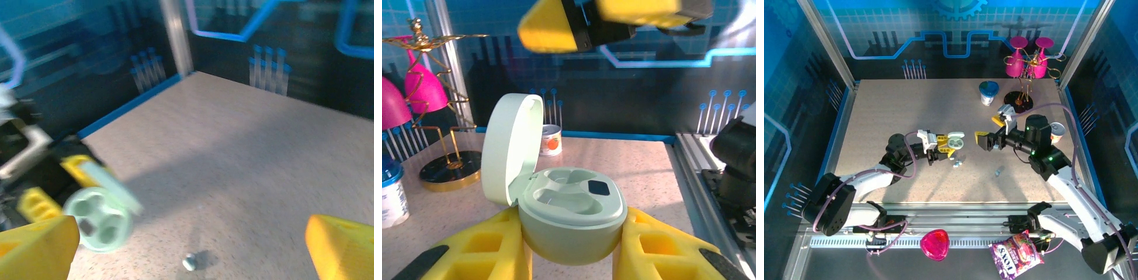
am i left of the case at x=97, y=225
(Y/N)
N
Give the distance from the end effector fingertips to the earbud at x=189, y=262. [mm] Leave out the unit.
307
